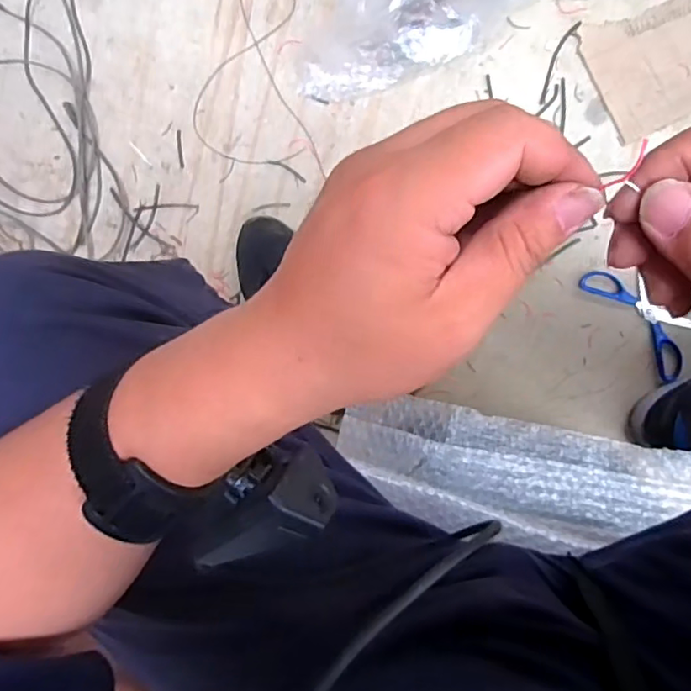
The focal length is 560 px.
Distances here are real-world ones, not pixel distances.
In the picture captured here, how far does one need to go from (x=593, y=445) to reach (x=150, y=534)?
44.4 centimetres

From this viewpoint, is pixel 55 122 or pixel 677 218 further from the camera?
pixel 55 122

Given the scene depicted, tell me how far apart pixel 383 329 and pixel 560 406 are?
0.64m

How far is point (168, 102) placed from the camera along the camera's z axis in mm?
758

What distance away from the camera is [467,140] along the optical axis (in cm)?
14.7

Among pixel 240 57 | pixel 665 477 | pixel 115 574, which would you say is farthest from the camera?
pixel 240 57

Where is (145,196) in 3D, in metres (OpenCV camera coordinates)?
(-0.276, -0.212, 0.784)

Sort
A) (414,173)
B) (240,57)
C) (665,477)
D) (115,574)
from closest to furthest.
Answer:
1. (414,173)
2. (115,574)
3. (665,477)
4. (240,57)

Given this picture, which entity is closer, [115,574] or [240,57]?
[115,574]

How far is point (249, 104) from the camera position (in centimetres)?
74.3

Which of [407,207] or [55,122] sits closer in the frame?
[407,207]

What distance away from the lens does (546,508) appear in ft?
1.68

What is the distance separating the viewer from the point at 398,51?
66.1 centimetres

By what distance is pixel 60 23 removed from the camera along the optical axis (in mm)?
766

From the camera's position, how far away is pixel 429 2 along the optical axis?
62.6 centimetres

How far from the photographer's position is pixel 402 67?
2.207 ft

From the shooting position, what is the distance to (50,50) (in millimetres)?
774

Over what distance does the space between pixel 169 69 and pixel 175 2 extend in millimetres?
91

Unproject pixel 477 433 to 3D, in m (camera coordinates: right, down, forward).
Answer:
(0.126, 0.080, 0.526)

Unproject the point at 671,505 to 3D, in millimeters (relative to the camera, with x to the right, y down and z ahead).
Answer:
(293, 141, 496)

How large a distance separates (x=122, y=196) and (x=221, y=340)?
0.68 m

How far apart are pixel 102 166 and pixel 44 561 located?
68.0cm

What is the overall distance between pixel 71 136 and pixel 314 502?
754 mm
